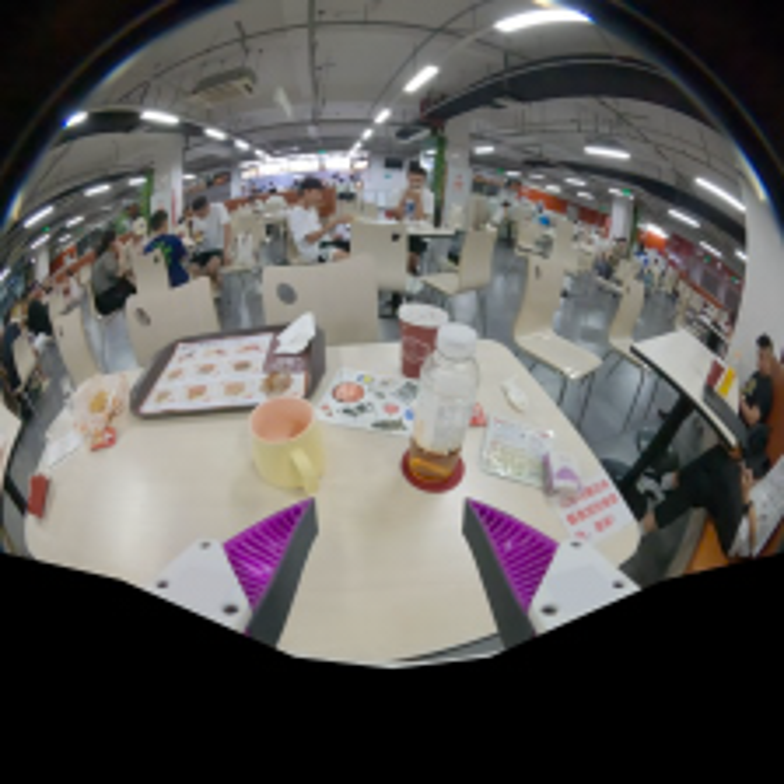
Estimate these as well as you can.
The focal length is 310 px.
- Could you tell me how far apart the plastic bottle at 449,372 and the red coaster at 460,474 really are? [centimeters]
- About 17.8 cm.
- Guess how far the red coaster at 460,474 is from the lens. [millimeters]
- About 411 mm.
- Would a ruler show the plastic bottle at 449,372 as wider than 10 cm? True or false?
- False.
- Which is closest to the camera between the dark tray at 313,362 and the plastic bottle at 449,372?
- The plastic bottle.
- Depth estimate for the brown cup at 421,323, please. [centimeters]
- About 51.1 cm.
